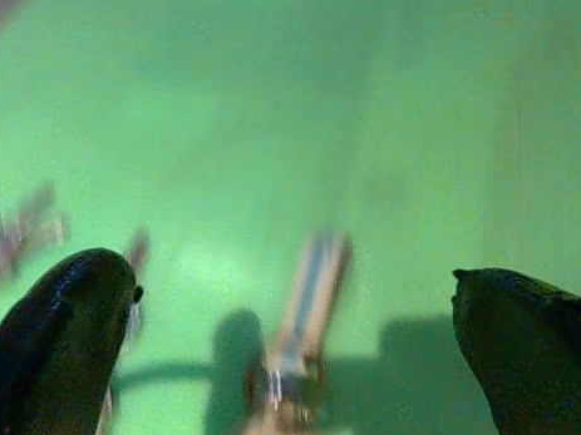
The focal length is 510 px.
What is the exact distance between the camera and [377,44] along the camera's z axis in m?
0.24

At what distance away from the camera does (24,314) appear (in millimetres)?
71

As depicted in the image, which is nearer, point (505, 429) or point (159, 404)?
point (505, 429)

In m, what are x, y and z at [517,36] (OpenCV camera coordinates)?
(0.104, -0.083, 0.242)

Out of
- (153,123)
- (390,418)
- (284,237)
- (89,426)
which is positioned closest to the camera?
(89,426)

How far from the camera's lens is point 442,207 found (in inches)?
7.41

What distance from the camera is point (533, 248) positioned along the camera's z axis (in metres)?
0.18

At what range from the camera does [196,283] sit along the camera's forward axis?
0.569 feet

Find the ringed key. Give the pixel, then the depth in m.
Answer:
(304,303), 0.167 m

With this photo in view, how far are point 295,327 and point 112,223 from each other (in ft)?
0.27

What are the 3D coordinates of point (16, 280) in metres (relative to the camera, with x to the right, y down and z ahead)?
(-0.100, 0.023, 0.177)

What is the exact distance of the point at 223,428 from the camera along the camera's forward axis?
0.14 metres

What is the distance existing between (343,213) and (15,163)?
143 mm

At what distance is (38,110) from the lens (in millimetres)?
232

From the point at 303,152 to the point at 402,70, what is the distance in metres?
0.07

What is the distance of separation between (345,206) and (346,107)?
5.3 centimetres

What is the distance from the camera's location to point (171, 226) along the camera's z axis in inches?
7.43

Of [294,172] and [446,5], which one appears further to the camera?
[446,5]
